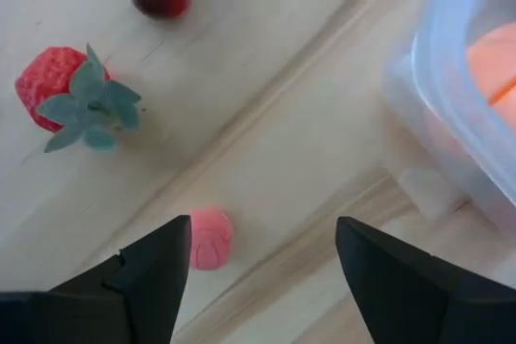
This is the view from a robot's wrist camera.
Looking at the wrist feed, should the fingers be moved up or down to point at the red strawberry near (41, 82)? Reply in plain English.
Judging by the wrist camera, the tool tip reaches alignment with the red strawberry near (41, 82) by moving up.
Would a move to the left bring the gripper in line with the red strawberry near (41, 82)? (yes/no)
yes
